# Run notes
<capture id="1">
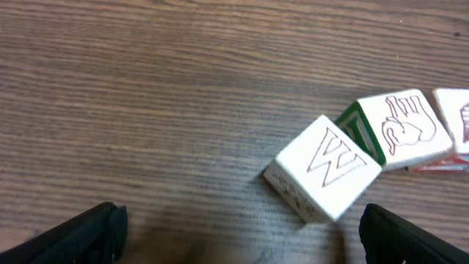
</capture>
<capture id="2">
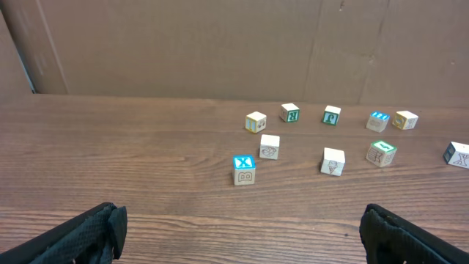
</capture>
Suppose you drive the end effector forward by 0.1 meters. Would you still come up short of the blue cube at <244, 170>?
yes

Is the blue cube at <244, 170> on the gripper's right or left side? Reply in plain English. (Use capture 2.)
It's right for the blue cube at <244, 170>.

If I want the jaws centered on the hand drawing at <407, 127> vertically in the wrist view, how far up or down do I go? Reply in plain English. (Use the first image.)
Estimate: 0.03 meters up.

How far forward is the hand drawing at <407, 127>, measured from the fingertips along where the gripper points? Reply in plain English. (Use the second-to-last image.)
0.02 meters or so.

